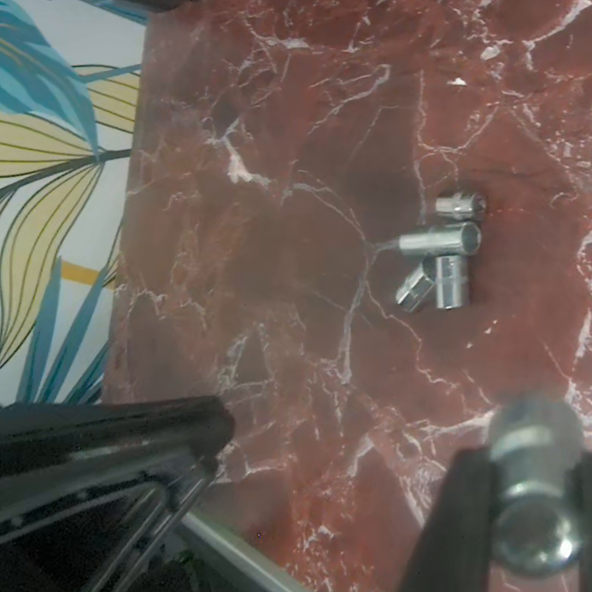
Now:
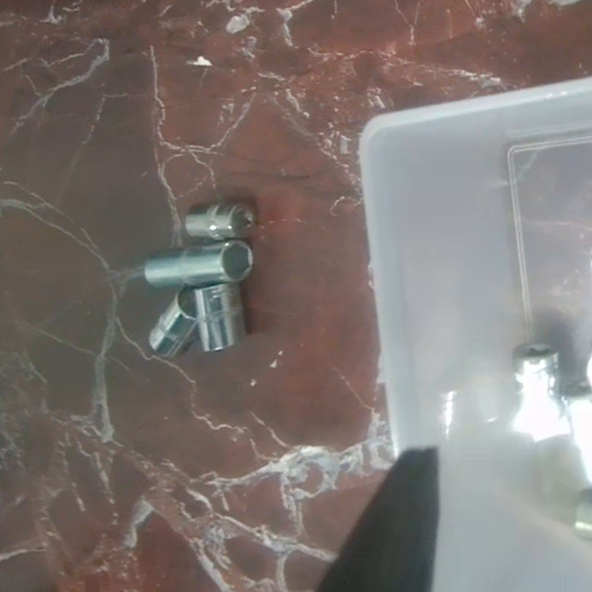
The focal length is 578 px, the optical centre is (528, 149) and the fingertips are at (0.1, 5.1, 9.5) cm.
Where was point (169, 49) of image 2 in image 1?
[435, 72]
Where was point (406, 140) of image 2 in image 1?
out of view
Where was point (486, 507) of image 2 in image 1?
out of view
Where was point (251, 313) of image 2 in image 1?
[474, 285]
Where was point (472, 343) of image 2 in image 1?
out of view
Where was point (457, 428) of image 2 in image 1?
out of view
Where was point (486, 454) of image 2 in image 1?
out of view
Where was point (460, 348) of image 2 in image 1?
out of view
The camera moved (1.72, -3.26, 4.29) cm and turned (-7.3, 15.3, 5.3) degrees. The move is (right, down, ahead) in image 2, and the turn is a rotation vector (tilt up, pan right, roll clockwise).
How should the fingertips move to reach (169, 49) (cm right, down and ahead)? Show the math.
Match in image 1: (435, 72)
Lens distortion: small
Without the rotation = (435, 72) rotated by (7.3, -15.3, -5.3) degrees = (249, 2)
Parallax in x = 249 - 169 = 80 px
Pixels from centre = 249 - 528 = -279 px
Depth = (focal length * move right - pixels from centre * move ahead) / parallax = (578 * 1.72 - (-279) * 4.29) / 80 = (994.16 - (-1196.91)) / 80 = 2191.07 / 80 = 27.4 cm
Right of the camera ≈ -17.0 cm
Down from the camera ≈ -4.4 cm
From the fingertips = (right, down, depth) - fingertips = (-17.0, -4.4, 27.4) - (0.1, 5.1, 9.5) = (-17.1, -9.5, 17.9) cm
Between the fingers? no
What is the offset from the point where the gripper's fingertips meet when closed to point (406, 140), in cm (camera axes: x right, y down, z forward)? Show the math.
Match in image 1: out of view, so can't triangulate
Depth by eye ≈ 15.2 cm
Right of the camera = (x - centre x) * depth / focal length = (406 - 528) * 15.2 / 578 = -3.2 cm
Down from the camera = (y - centre y) * depth / focal length = (140 - 149) * 15.2 / 578 = -0.2 cm
From the fingertips = (right, down, depth) - fingertips = (-3.2, -0.2, 15.2) - (0.1, 5.1, 9.5) = (-3.3, -5.3, 5.7) cm
Between the fingers? no
